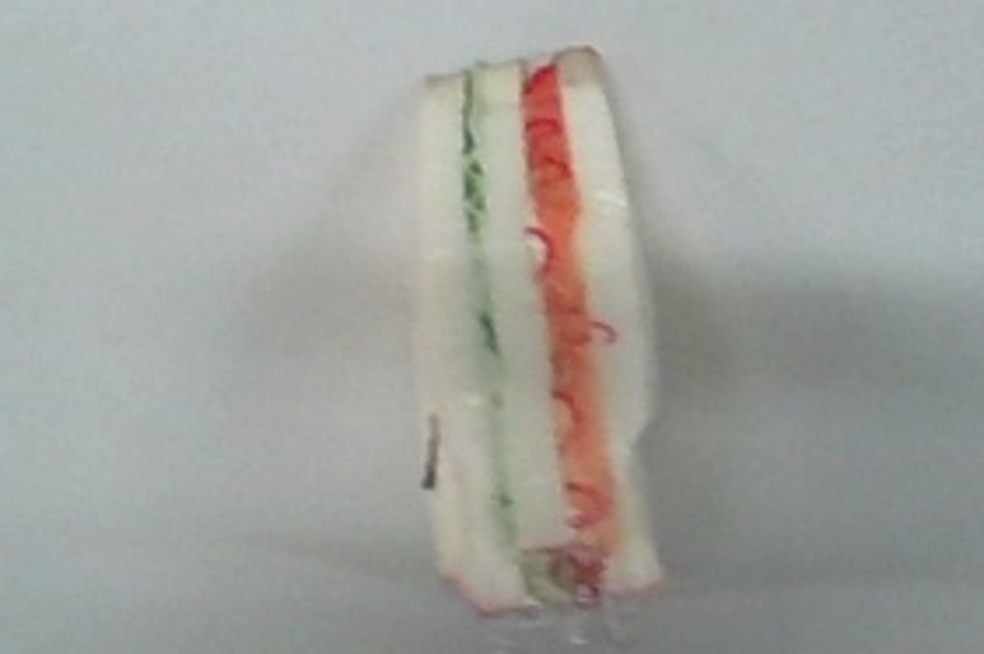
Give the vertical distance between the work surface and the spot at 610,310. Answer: Approximately 32 mm
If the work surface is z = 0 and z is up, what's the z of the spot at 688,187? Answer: Approximately 0 mm
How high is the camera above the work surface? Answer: Approximately 368 mm
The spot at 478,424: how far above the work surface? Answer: Approximately 42 mm
